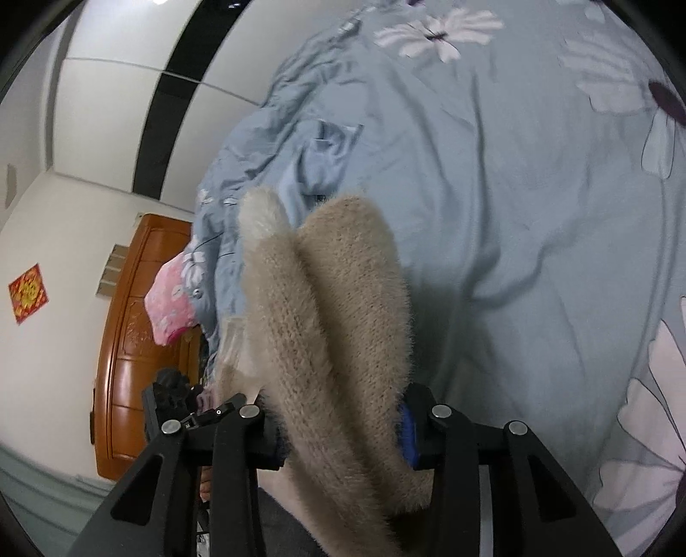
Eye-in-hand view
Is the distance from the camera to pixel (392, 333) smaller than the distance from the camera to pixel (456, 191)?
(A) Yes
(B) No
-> (A) Yes
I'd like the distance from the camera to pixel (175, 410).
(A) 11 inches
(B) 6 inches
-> (A) 11 inches
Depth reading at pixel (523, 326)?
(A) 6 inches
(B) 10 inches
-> (A) 6 inches
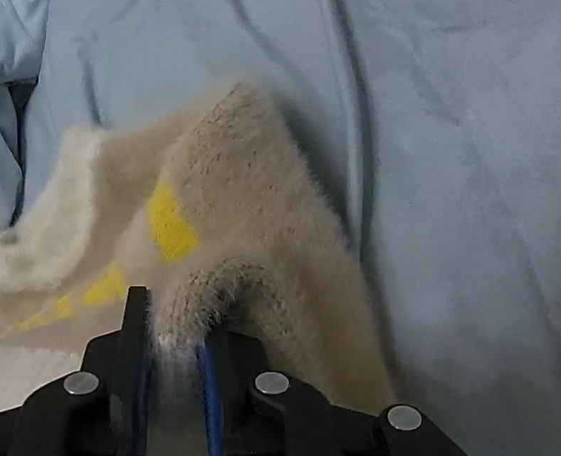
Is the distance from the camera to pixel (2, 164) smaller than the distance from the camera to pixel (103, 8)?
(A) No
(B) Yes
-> (A) No
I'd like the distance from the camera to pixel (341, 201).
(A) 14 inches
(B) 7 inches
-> (B) 7 inches
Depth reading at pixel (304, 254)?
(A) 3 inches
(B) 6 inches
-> (B) 6 inches
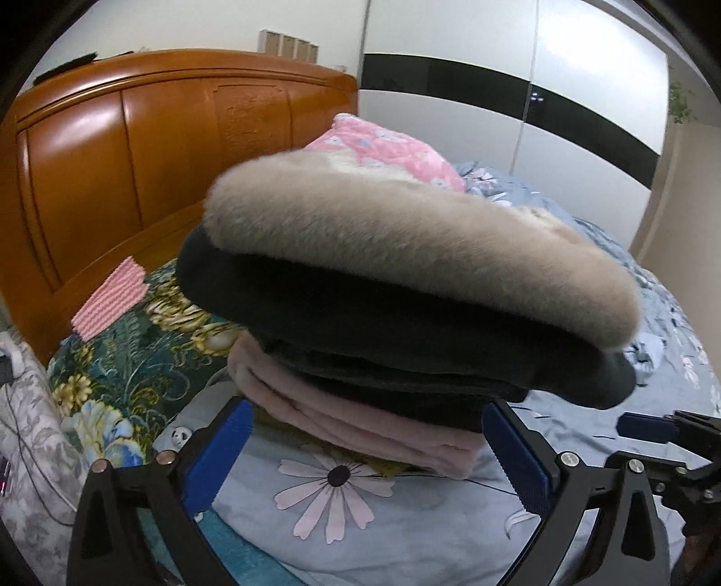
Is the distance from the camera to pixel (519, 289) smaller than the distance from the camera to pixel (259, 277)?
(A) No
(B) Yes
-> (B) Yes
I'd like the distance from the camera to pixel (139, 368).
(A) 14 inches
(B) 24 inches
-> (A) 14 inches
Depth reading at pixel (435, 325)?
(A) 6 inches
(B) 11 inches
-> (A) 6 inches
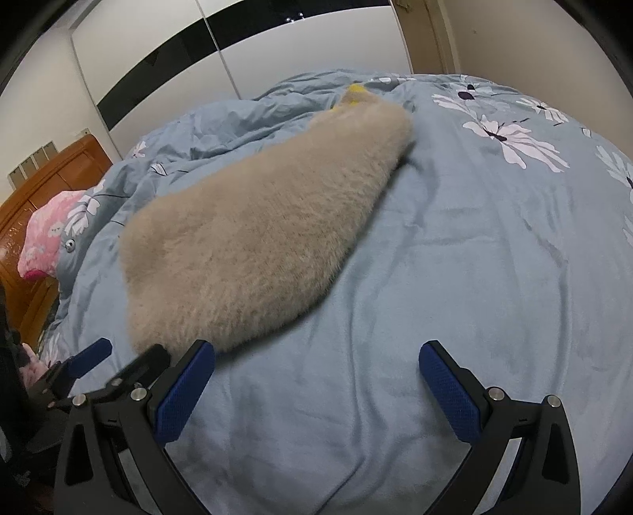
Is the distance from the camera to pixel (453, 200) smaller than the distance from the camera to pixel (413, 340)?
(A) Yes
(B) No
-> (B) No
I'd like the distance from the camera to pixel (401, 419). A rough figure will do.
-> 4 inches
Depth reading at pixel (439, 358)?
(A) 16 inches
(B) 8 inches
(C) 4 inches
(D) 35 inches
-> (C) 4 inches
